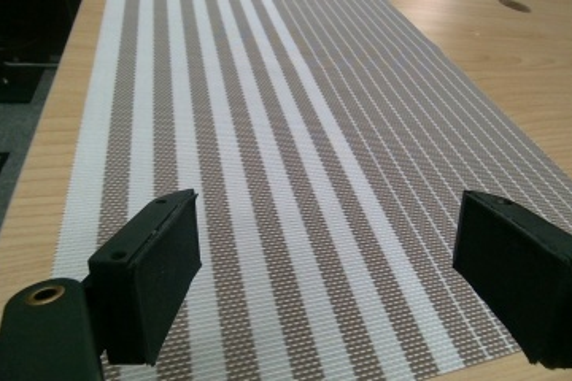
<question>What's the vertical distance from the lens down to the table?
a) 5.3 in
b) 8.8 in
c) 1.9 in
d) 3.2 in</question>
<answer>a) 5.3 in</answer>
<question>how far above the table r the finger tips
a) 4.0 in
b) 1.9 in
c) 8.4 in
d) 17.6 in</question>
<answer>b) 1.9 in</answer>
